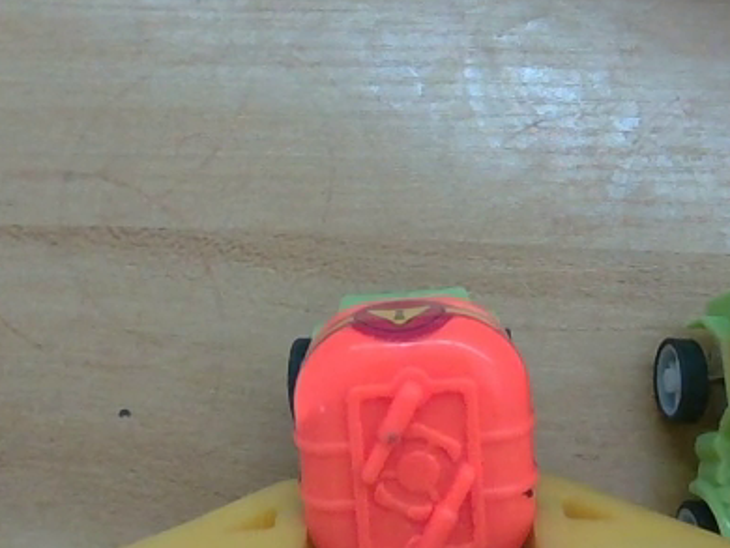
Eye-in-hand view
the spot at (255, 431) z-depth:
12 centimeters
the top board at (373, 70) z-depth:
13 centimeters
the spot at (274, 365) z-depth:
12 centimeters
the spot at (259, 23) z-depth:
14 centimeters
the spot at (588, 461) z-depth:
11 centimeters
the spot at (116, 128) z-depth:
13 centimeters
